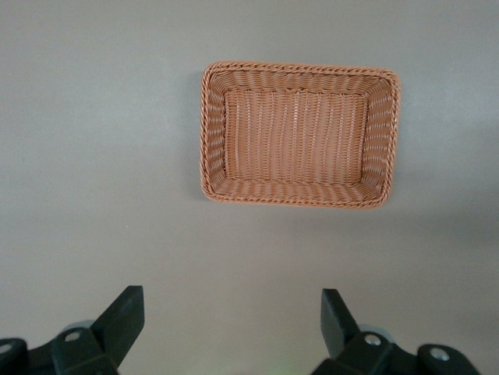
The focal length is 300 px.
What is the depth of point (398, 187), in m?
0.606
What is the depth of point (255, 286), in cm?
64.6
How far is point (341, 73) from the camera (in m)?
0.510
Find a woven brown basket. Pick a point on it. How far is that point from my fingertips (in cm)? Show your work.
Where the fingertips would meet: pixel (232, 305), depth ≈ 16.4 cm
Woven brown basket: pixel (297, 134), depth ≈ 58.9 cm
Forward = object depth - fingertip depth = 58.9 - 16.4 = 42.5 cm
Right of the fingertips ≈ 9.9 cm
Down from the fingertips ≈ -17.1 cm
Straight-line distance = sqrt(forward^2 + right^2 + down^2) = sqrt(42.5^2 + 9.9^2 + (-17.1)^2) = 46.9 cm
